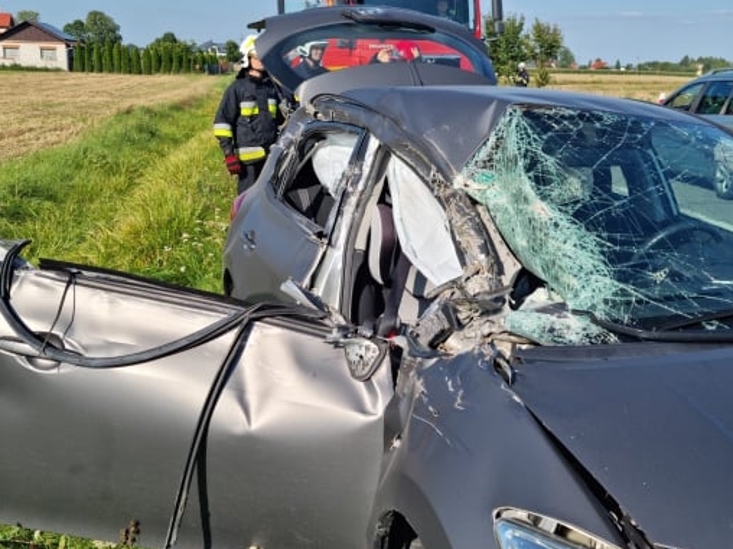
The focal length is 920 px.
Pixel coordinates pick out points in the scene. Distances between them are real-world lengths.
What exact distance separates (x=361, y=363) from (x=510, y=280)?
46 centimetres

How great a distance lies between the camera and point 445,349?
2335 millimetres

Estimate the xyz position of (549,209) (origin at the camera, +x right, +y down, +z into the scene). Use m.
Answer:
(0.54, -0.19, 2.71)

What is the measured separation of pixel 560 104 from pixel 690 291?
0.99m

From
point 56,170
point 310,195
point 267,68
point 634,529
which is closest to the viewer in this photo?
point 634,529

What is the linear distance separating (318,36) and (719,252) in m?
6.17

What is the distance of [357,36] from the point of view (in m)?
8.37

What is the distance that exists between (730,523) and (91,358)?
1.69 meters

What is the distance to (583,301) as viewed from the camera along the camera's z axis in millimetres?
2413

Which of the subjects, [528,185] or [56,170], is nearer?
[528,185]

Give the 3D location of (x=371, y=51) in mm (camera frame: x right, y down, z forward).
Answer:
(50, -2119, 8733)

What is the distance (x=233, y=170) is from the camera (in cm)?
842

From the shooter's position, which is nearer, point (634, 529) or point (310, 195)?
point (634, 529)

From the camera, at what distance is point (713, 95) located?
479 inches

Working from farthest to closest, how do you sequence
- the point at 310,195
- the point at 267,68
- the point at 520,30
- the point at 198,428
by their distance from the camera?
1. the point at 520,30
2. the point at 267,68
3. the point at 310,195
4. the point at 198,428

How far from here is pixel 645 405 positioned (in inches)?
78.6

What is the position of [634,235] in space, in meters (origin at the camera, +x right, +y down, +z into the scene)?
(0.80, -0.12, 2.71)

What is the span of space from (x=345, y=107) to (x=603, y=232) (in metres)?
1.34

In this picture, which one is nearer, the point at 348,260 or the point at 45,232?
the point at 348,260

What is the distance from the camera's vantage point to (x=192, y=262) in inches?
274

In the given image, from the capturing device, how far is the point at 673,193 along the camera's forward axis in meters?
2.99

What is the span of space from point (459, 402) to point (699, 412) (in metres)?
0.53

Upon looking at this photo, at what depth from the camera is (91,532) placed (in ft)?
8.77
